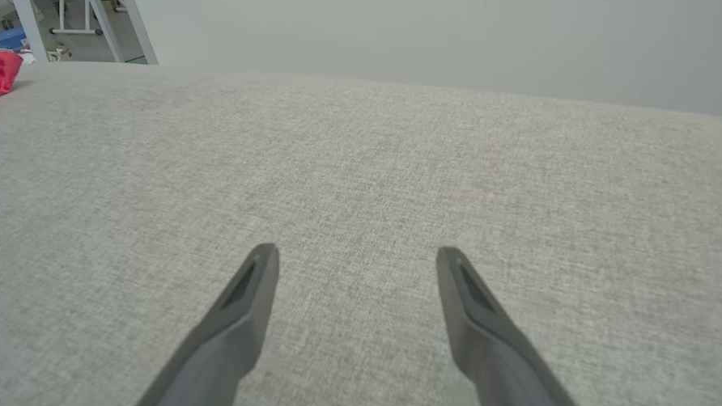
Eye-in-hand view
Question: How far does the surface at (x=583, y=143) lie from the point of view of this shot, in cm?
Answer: 20.0 cm

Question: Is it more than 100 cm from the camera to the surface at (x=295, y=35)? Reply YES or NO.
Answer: NO

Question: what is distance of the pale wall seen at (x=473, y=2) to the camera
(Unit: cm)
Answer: 45.5 cm

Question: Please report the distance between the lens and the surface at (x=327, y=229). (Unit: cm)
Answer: 15.2 cm

